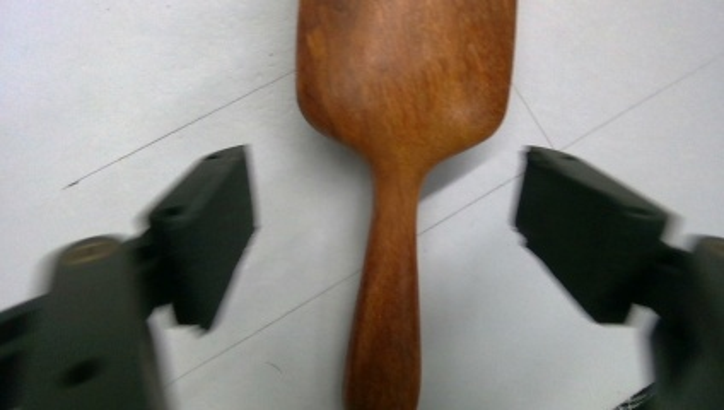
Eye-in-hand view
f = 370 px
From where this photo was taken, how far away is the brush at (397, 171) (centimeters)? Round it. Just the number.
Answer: 14
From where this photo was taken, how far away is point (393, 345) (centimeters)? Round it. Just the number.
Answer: 13
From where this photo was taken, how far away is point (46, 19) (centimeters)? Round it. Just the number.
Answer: 16
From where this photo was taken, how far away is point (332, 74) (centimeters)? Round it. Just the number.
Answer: 13
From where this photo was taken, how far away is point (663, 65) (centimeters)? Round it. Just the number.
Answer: 18
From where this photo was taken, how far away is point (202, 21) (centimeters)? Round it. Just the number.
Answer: 17
